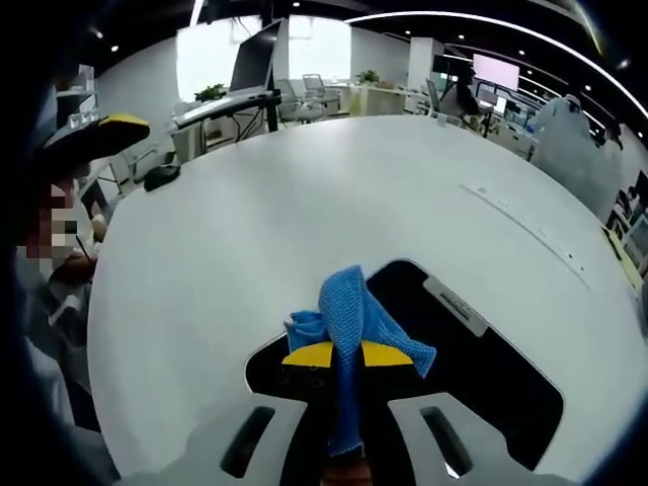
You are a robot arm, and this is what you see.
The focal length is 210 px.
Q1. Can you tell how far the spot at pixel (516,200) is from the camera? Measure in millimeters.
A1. 286

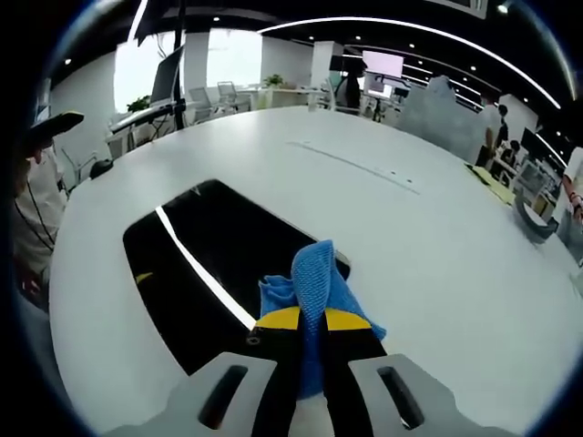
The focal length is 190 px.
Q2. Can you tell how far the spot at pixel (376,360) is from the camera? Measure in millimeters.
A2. 54

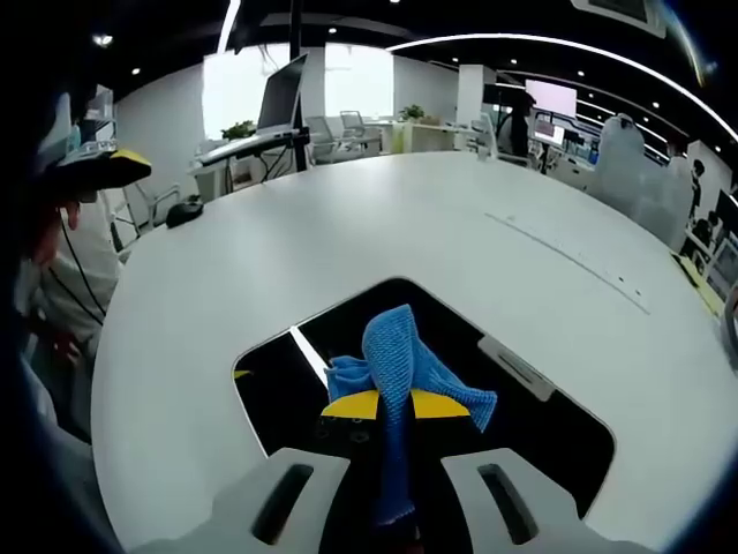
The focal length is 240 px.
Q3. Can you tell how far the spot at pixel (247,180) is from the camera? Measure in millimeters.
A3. 3285

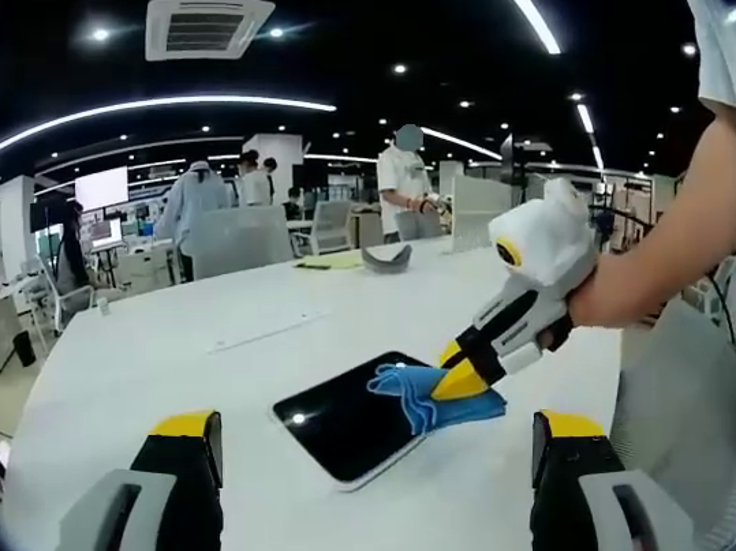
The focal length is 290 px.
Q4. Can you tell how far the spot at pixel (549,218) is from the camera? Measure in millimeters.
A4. 170

